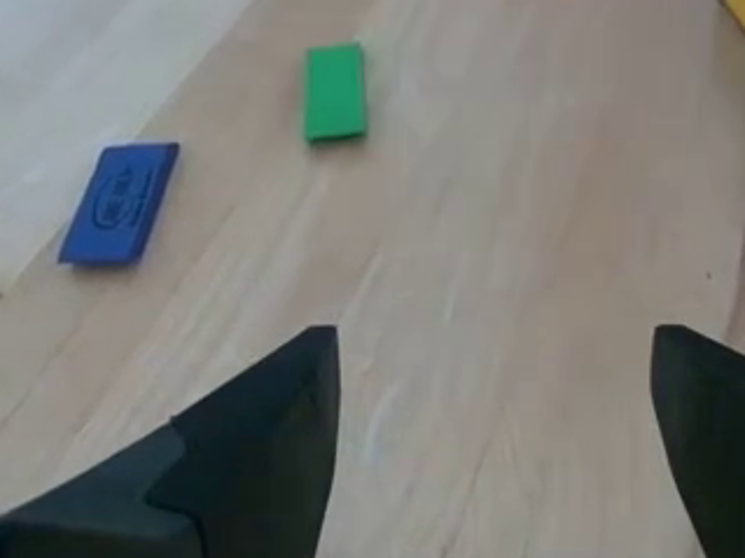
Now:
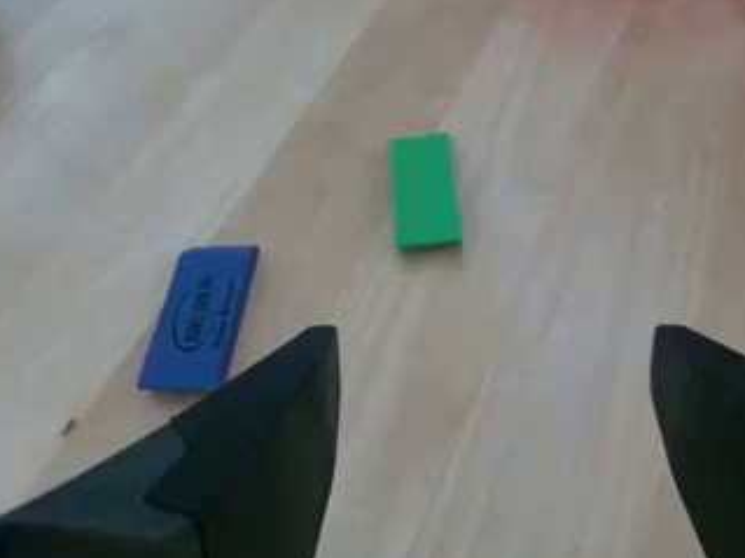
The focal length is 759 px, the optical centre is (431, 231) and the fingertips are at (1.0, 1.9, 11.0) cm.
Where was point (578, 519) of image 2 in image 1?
[455, 361]
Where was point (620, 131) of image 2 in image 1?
[519, 41]
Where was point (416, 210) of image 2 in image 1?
[325, 109]
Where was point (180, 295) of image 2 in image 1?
[101, 183]
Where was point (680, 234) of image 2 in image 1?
[567, 126]
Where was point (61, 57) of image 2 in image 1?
out of view
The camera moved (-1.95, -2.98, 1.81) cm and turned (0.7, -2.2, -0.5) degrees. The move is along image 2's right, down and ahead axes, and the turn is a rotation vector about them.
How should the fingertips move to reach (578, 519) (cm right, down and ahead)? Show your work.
In image 1: (455, 361)
Lens distortion: small
Corrected for the turn = (455, 361) rotated by (-0.7, 2.2, 0.5) degrees = (483, 371)
Disparity in y = 371 − 519 = -148 px
Pixels from centre = 371 − 231 = 140 px
Depth = (focal length × move down − pixels from centre × move ahead) / disparity = (759 × (-2.98) − 140 × 1.81) / (-148) = (-2261.82 − 253.4) / (-148) = -2515.22 / (-148) = 17.0 cm
Right of the camera = (x − centre x) × depth / focal length = (578 − 431) × 17.0 / 759 = 3.3 cm
Down from the camera = (y − centre y) × depth / focal length = (519 − 231) × 17.0 / 759 = 6.5 cm
Offset = (right, down, depth) − fingertips = (3.3, 6.5, 17.0) − (1.0, 1.9, 11.0) = (2.3, 4.6, 6.0) cm
Between the fingers? no
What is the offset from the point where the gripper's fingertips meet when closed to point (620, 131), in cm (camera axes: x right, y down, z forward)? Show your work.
In image 1: (519, 41)
Lens distortion: small
Corrected for the turn = (519, 41) rotated by (-0.7, 2.2, 0.5) degrees = (550, 51)
Disparity in y = 51 − 131 = -80 px
Pixels from centre = 51 − 231 = -180 px
Depth = (focal length × move down − pixels from centre × move ahead) / disparity = (759 × (-2.98) − (-180) × 1.81) / (-80) = (-2261.82 − (-325.8)) / (-80) = -1936.02 / (-80) = 24.2 cm
Right of the camera = (x − centre x) × depth / focal length = (620 − 431) × 24.2 / 759 = 6.0 cm
Down from the camera = (y − centre y) × depth / focal length = (131 − 231) × 24.2 / 759 = -3.2 cm
Offset = (right, down, depth) − fingertips = (6.0, -3.2, 24.2) − (1.0, 1.9, 11.0) = (5.0, -5.1, 13.2) cm
Between the fingers? no
